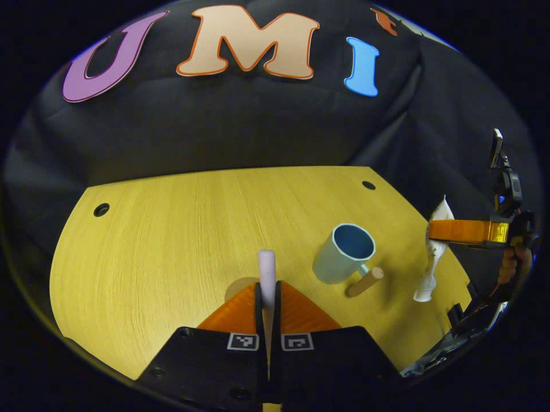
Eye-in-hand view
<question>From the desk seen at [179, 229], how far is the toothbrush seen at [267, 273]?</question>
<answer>28 centimetres</answer>
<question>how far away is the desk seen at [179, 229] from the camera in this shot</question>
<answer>34 centimetres</answer>
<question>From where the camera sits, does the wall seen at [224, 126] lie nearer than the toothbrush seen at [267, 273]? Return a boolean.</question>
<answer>false</answer>
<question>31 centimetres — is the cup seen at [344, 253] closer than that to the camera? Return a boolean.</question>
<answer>true</answer>
